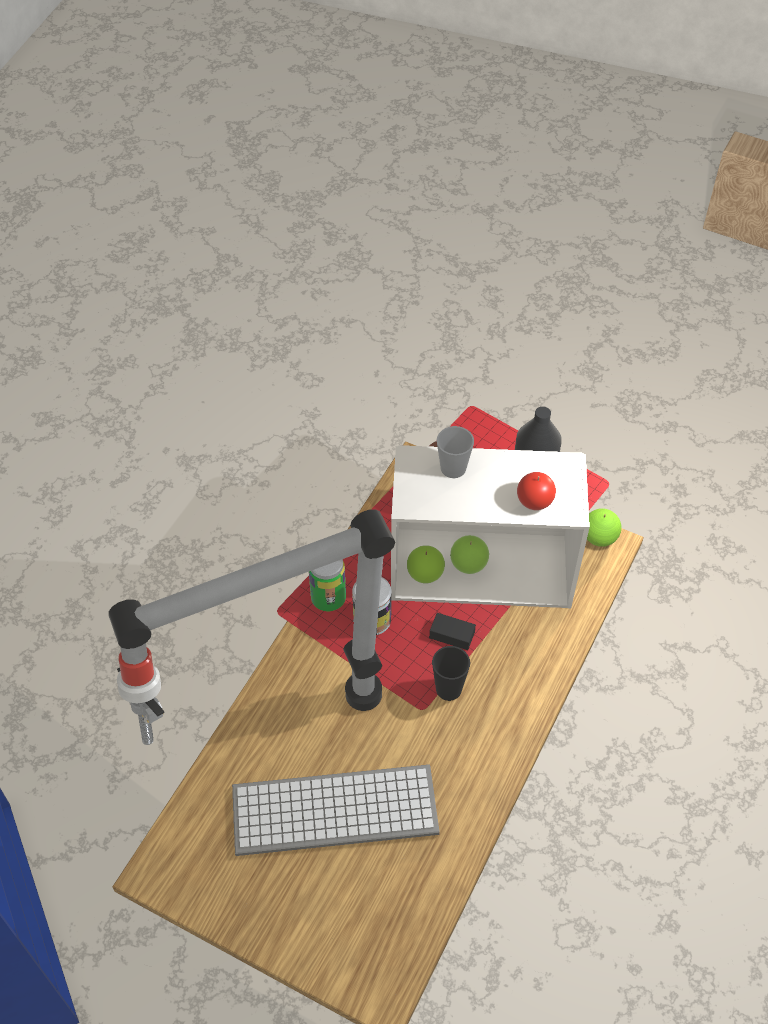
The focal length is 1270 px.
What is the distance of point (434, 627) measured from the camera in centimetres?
244.5

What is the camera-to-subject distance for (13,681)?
128.69 inches

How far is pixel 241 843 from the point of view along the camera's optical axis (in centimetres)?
220.6

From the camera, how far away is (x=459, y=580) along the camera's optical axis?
8.315ft

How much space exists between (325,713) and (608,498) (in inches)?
59.38

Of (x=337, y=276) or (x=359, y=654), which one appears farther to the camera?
(x=337, y=276)

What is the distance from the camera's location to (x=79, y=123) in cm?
461.4

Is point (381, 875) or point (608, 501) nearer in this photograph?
point (381, 875)

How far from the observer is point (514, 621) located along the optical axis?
2.489 meters

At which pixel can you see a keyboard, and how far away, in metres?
[334,810], 2.244 metres

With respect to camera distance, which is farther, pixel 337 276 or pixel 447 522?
pixel 337 276

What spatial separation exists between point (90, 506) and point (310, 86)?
2026mm

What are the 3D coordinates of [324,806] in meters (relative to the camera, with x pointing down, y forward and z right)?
(0.522, 2.249, -0.105)

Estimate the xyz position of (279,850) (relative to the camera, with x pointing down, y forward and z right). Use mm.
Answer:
(589, 2209, -182)

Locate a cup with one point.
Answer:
[450, 671]

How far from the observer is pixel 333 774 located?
2285 mm

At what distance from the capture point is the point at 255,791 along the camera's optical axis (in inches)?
89.07

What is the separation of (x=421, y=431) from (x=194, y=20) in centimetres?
226.5

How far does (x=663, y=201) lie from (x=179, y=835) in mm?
2993
